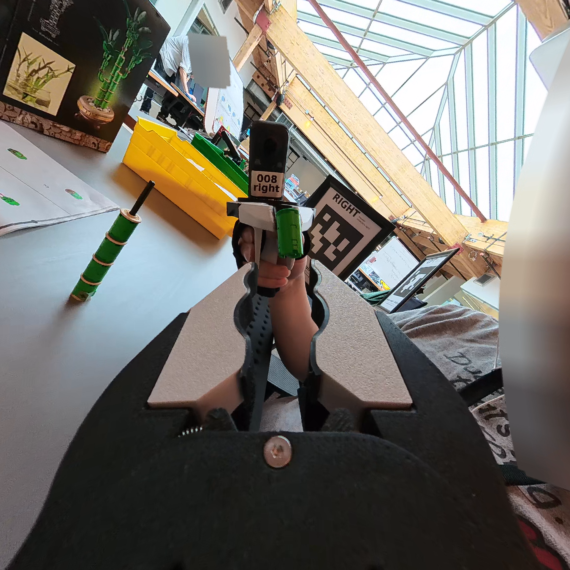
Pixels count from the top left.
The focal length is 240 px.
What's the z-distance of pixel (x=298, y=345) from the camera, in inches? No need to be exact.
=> 17 in
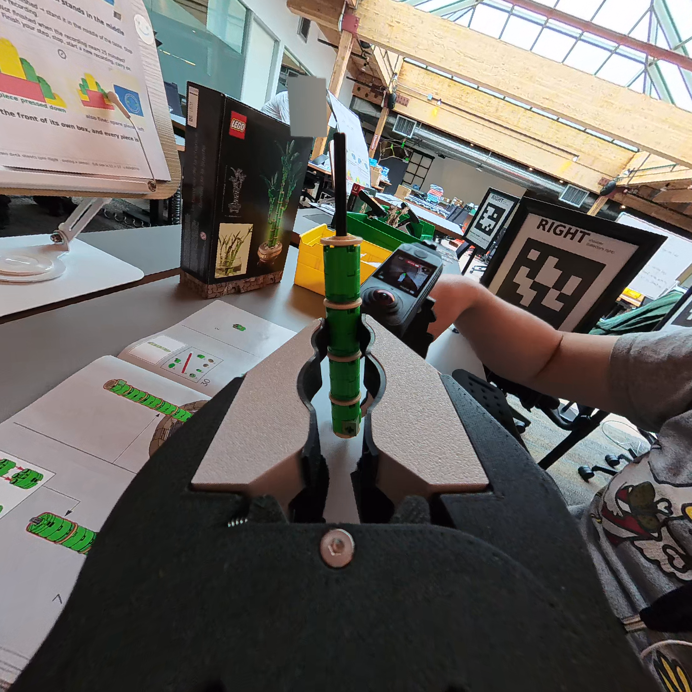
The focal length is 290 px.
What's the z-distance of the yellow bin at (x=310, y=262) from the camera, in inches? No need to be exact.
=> 23 in
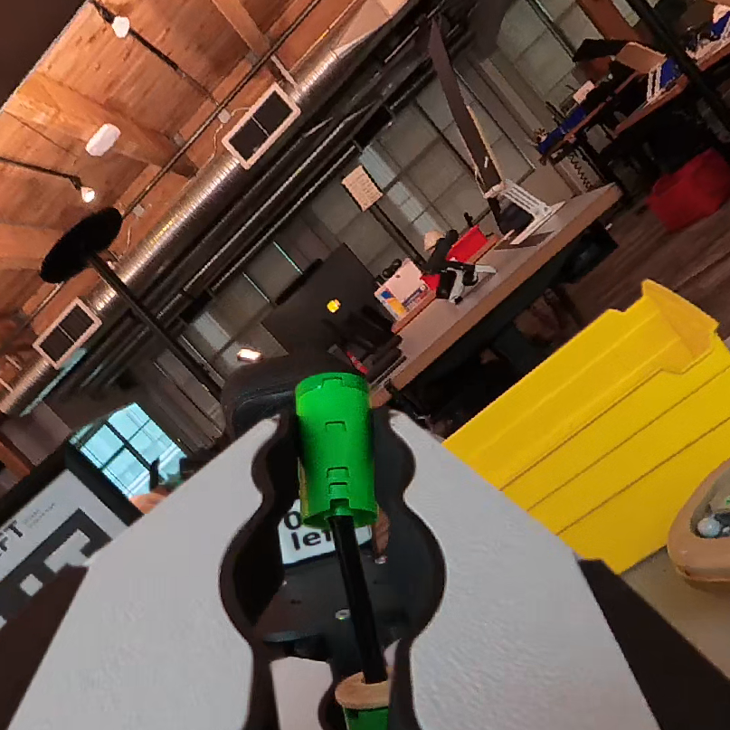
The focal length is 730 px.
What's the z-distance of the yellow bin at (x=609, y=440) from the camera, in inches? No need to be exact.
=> 17 in
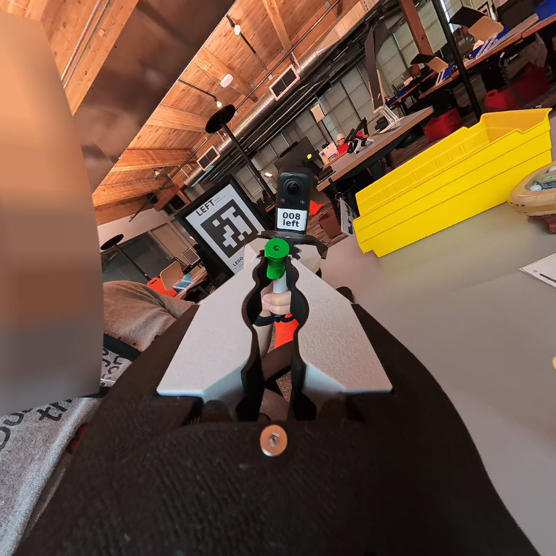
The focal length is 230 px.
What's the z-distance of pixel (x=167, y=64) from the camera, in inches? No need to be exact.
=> 101 in
